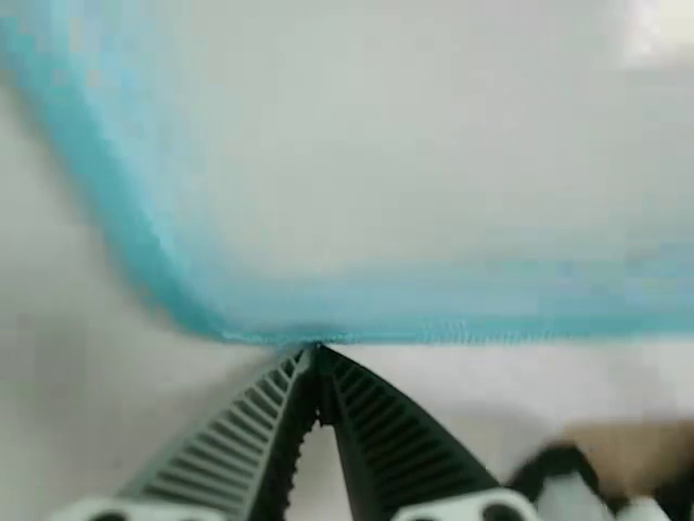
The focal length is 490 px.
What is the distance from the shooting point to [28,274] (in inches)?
4.99

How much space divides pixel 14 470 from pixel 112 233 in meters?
0.080

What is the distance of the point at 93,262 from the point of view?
12.8 centimetres

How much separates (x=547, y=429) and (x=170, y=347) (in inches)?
4.54

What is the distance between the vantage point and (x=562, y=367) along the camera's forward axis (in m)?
0.145

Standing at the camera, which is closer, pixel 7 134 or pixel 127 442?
pixel 7 134

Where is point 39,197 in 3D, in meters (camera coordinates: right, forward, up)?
(-0.076, 0.121, 0.016)

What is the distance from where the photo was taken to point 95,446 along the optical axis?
145 millimetres

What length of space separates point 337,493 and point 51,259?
4.21 inches

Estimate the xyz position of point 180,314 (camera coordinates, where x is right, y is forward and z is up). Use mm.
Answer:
(-47, 138, -15)

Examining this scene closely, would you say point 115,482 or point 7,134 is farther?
point 115,482

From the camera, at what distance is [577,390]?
147 millimetres

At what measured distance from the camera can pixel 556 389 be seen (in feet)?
0.482

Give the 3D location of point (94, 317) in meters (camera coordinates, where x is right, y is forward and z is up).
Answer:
(-0.068, 0.133, -0.015)

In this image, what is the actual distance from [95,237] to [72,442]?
0.064m

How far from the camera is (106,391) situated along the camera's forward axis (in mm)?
140

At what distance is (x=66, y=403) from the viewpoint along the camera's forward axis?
5.50 inches

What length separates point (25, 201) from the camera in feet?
0.396

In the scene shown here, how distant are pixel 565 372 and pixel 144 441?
12.6 cm
